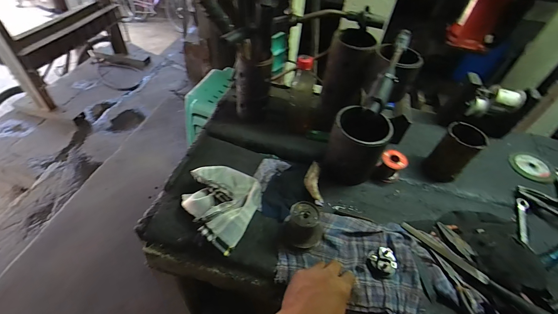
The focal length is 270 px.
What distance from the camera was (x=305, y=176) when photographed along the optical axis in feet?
1.878

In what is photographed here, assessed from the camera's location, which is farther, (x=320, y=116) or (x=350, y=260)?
(x=320, y=116)

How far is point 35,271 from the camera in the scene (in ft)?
4.149

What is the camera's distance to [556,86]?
120.8cm

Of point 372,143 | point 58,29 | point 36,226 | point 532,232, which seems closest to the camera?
point 372,143

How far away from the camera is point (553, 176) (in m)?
0.672

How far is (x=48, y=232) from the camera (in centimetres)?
141.8

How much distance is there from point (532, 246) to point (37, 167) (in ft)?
8.812

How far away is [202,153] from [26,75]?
7.499ft

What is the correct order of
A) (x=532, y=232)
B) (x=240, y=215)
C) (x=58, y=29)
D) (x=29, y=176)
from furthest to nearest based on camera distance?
(x=58, y=29), (x=29, y=176), (x=532, y=232), (x=240, y=215)

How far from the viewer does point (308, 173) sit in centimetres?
57.2

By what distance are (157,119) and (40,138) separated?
96.7 centimetres

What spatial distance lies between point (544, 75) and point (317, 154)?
112.2 cm

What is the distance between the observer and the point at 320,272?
1.303ft

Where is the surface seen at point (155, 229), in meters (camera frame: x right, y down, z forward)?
(-0.225, 0.132, 0.494)

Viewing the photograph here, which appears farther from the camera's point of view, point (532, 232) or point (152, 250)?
point (532, 232)

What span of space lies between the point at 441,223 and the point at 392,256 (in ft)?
0.486

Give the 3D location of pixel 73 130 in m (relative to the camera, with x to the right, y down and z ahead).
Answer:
(-1.712, -0.222, 2.265)

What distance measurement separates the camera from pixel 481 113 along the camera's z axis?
2.404ft

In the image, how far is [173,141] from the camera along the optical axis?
1.988 meters

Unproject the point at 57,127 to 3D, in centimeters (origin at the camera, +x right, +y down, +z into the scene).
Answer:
(-184.7, -24.5, 227.2)

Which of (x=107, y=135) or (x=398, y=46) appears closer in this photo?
(x=398, y=46)

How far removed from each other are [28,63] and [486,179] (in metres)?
2.779
